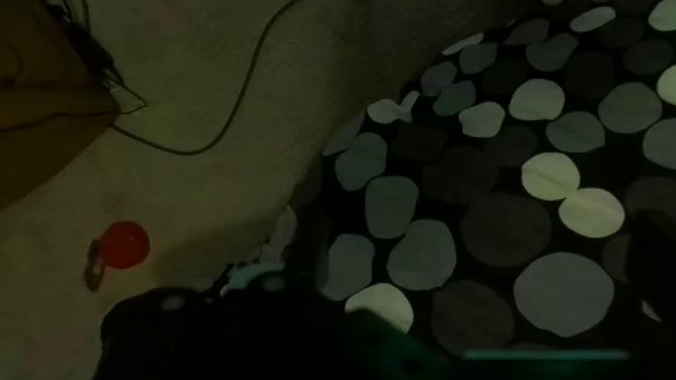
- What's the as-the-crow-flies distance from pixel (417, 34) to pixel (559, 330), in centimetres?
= 87.6
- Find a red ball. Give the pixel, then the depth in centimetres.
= (125, 245), 147.8cm
